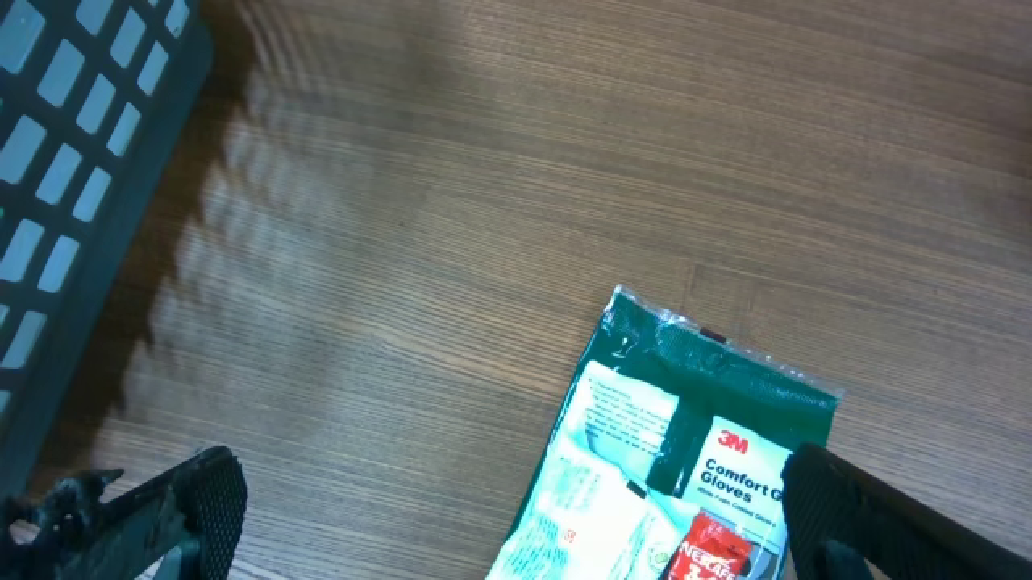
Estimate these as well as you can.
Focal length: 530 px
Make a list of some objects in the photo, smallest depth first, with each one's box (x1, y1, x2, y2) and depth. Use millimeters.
1. gray plastic basket: [0, 0, 211, 498]; 235 mm
2. white plastic packet: [616, 493, 684, 580]; 254 mm
3. white plastic packet: [487, 437, 647, 580]; 258 mm
4. green glove package: [489, 287, 838, 580]; 268 mm

